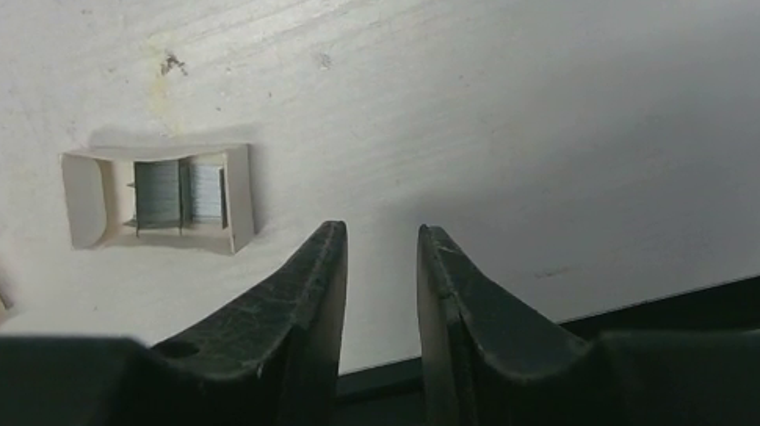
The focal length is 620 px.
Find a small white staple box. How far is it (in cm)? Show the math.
Position in the image: (182, 196)
Endpoints: (67, 202), (252, 198)
Size in pixels = √((252 - 67)² + (202 - 198)²) = 185 px
True size ≈ 5.4 cm
Depth = focal length · true size / size in pixels = 620 · 5.4 / 185 = 18.1 cm
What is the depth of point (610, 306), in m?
0.175
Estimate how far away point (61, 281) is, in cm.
19.9
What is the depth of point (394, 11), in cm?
16.9
